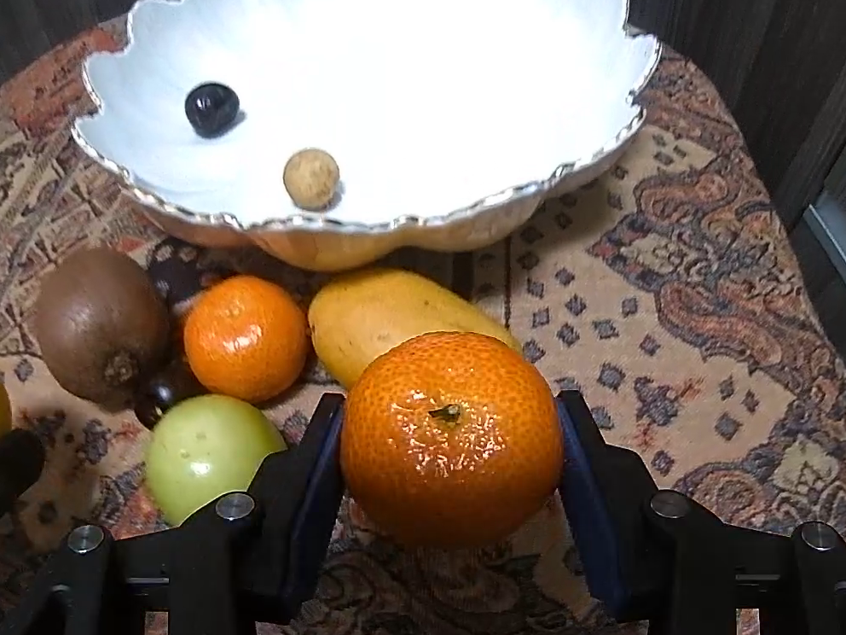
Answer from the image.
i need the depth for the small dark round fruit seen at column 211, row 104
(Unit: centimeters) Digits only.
24.6
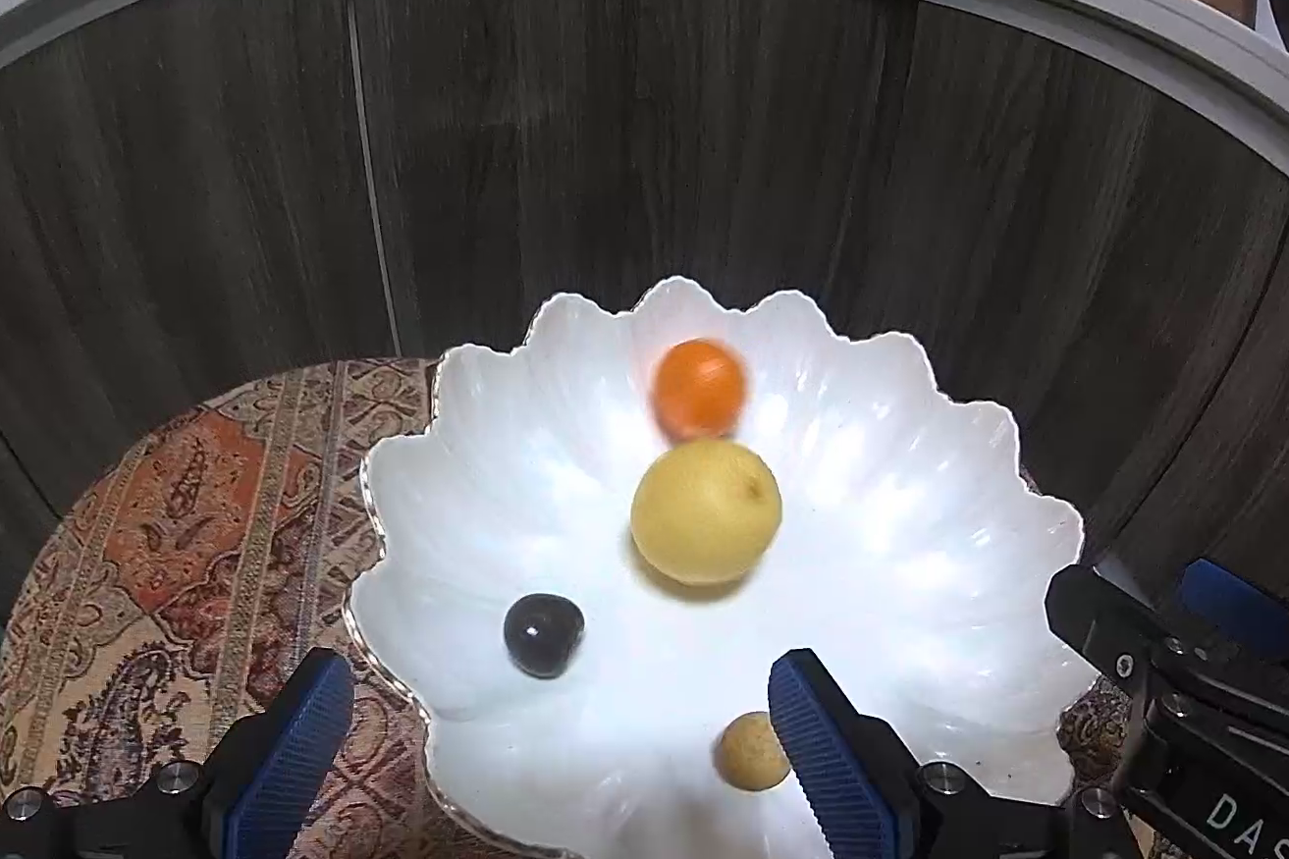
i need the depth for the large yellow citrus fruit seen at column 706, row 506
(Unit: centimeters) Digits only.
20.7
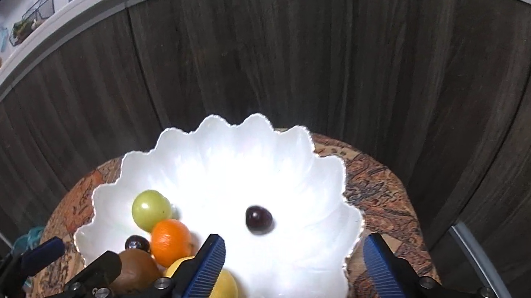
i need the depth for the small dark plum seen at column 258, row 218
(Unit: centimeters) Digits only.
21.4
